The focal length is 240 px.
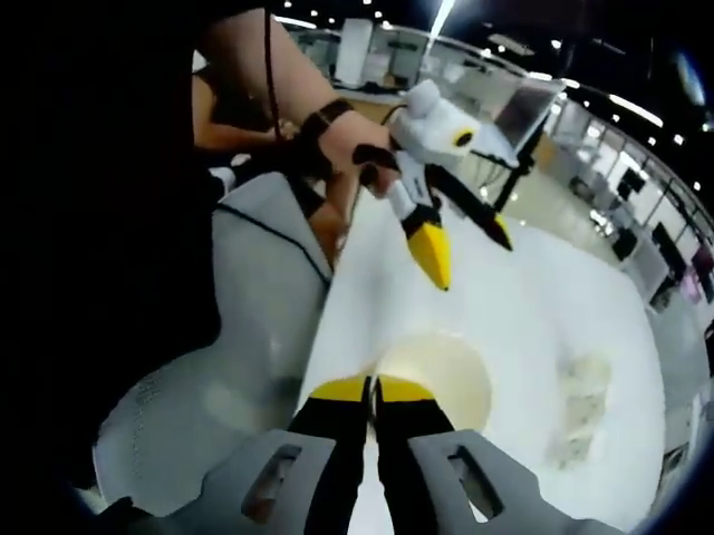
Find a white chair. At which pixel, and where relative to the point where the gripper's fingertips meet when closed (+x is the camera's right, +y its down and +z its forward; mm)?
[212,379], offset (-140, 35, 23)

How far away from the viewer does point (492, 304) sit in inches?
13.62

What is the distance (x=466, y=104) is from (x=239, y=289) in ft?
18.811

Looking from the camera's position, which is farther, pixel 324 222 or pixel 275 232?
pixel 324 222

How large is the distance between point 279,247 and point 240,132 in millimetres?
659

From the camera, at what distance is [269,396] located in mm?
212

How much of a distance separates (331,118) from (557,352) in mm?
495

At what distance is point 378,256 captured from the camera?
373 millimetres

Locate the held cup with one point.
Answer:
[446, 373]

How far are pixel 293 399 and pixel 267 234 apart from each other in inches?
7.64

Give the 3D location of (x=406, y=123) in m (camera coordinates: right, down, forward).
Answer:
(0.039, -0.151, 0.205)

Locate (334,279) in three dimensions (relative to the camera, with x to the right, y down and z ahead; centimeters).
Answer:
(-4.8, 1.1, 33.4)

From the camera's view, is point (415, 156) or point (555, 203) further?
point (555, 203)

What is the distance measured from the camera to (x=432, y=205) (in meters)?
0.206

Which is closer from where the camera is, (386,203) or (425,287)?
(425,287)

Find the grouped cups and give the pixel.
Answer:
[578, 407]

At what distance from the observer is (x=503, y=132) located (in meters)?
0.484

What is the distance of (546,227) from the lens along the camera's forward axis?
87.27 inches

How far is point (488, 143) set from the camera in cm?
45.9

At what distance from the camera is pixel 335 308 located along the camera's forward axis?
303 mm
